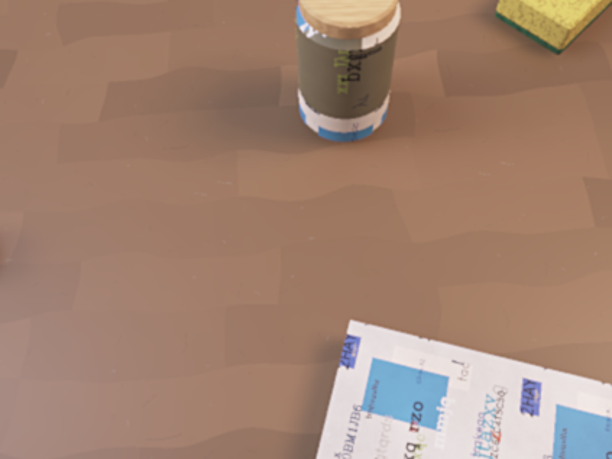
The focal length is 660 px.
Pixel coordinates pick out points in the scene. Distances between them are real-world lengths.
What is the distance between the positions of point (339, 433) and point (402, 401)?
0.042 meters

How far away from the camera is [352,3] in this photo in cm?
41.0

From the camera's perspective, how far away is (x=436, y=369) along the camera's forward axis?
0.408 metres

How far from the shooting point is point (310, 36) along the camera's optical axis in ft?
1.390

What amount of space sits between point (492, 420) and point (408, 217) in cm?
15.6

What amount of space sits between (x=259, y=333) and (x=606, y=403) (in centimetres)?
22.0

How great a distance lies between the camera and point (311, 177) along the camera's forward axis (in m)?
0.505

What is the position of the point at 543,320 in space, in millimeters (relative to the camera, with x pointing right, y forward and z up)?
(161, 450, -62)

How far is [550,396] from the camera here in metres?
0.400

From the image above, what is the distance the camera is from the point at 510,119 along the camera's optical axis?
0.525m

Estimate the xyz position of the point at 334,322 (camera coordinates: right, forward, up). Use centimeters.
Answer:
(2.0, 45.3, -6.3)

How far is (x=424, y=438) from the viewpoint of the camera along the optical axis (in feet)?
1.282

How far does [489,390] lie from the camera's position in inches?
15.83

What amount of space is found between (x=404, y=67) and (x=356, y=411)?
294 millimetres

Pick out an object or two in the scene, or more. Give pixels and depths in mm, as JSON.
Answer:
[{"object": "book", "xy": [465, 445], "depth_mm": 388}, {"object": "jar", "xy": [346, 45], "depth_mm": 418}]
